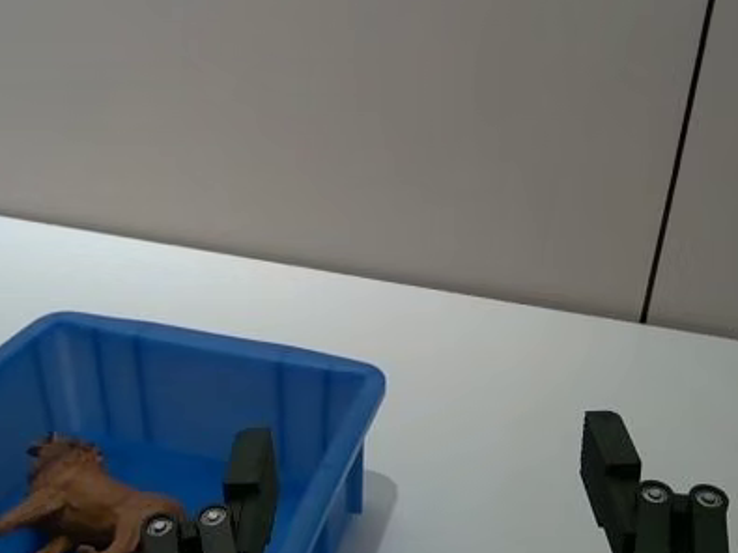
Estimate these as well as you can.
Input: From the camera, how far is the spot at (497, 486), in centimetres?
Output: It's about 38 centimetres away.
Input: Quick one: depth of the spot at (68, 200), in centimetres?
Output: That's 63 centimetres.
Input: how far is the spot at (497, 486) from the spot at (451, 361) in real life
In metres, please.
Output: Around 0.11 metres, point to point.
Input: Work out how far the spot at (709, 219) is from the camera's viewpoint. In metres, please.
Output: 0.48 metres, roughly.
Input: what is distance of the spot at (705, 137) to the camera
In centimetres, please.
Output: The camera is 46 centimetres from the spot at (705, 137).
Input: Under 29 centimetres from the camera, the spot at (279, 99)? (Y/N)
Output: N
